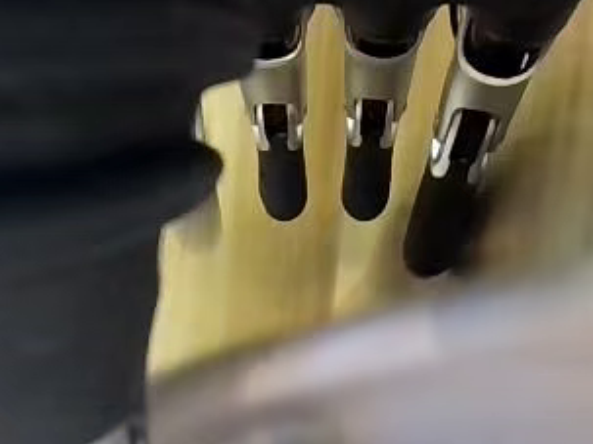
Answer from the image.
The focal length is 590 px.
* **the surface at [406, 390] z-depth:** 0.135 m.
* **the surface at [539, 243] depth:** 0.115 m.
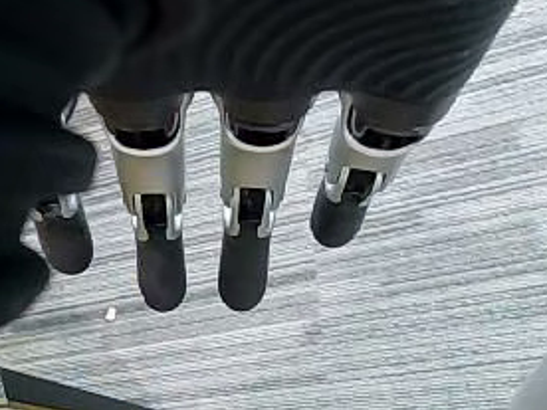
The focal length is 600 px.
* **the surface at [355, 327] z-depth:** 0.577 m.
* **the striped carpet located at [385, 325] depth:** 0.571 m.
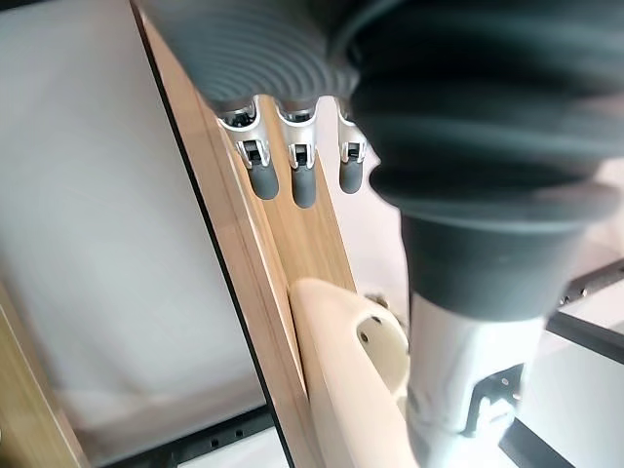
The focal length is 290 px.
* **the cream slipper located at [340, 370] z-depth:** 0.134 m.
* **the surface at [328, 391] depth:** 0.127 m.
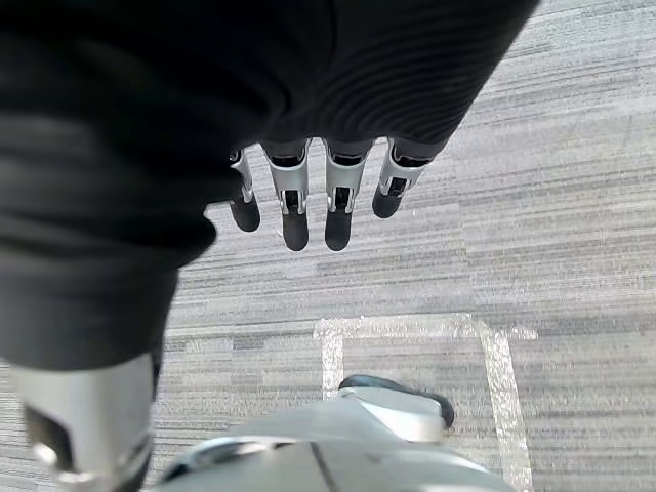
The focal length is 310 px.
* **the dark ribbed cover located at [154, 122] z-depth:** 0.051 m.
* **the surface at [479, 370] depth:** 0.461 m.
